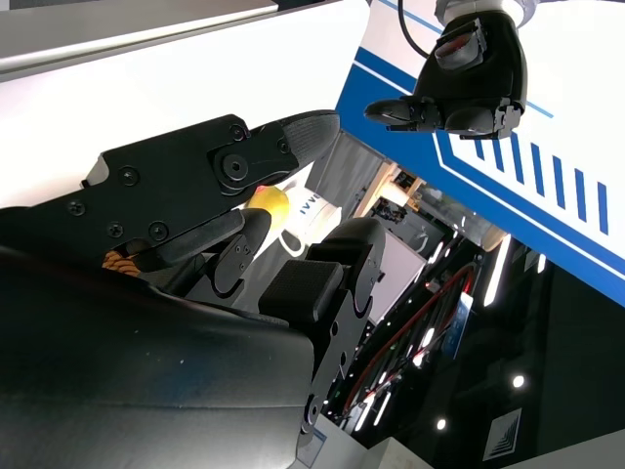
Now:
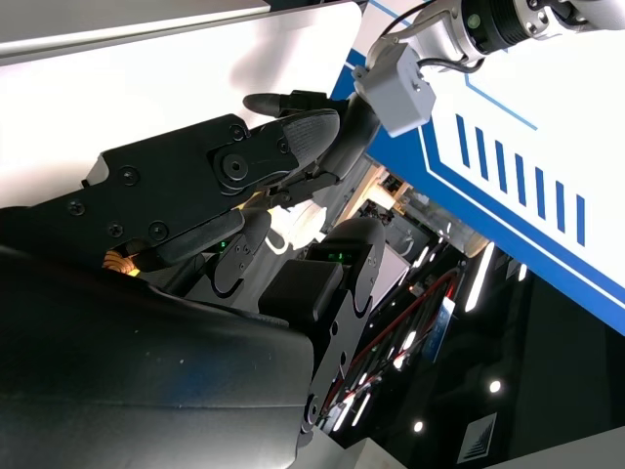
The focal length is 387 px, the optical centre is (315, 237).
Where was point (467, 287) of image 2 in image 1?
[485, 282]
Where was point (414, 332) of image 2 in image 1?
[432, 329]
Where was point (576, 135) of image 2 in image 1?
[595, 120]
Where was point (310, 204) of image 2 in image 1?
[325, 204]
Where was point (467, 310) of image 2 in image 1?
[485, 304]
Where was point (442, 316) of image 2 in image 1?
[461, 311]
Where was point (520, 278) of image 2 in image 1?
[538, 270]
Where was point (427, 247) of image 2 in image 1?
[441, 243]
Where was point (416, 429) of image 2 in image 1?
[439, 427]
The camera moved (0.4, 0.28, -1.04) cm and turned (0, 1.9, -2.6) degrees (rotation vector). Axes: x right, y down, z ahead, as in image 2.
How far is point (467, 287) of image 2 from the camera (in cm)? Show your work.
Same point in image 1: (485, 282)
Lens distortion: small
With the camera's turn undone = (485, 282) rotated by (0, -1.9, 2.6) degrees = (468, 289)
Parallax in y = 289 - 287 = 2 px, too small to triangulate
Depth ≈ 431.5 cm
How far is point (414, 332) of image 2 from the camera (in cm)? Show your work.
Same point in image 1: (432, 329)
Lens distortion: small
With the camera's turn undone = (432, 329) rotated by (0, -1.9, 2.6) degrees = (414, 333)
Parallax in y = 333 - 332 = 1 px, too small to triangulate
Depth ≈ 443.8 cm
